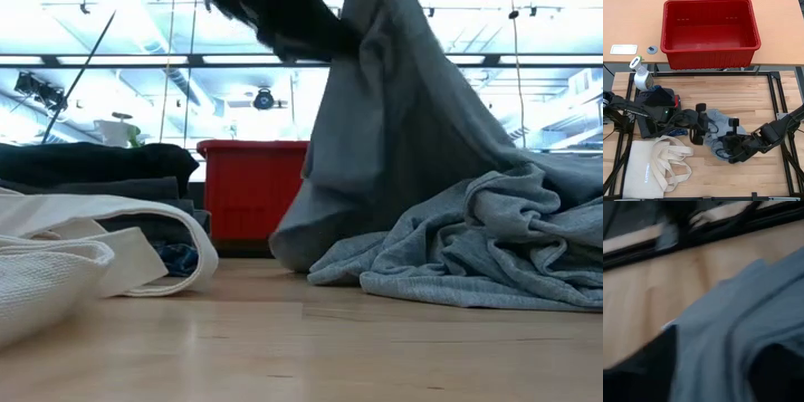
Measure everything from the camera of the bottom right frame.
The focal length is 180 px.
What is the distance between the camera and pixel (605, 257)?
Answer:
Looks like 54.9 centimeters.
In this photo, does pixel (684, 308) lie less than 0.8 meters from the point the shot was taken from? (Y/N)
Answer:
Y
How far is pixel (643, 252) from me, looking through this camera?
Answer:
51.2 centimeters or so.
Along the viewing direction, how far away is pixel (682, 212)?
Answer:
Estimated at 44.2 centimeters.
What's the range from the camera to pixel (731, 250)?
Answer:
About 46.2 centimeters.
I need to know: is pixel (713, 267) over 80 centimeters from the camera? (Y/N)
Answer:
N
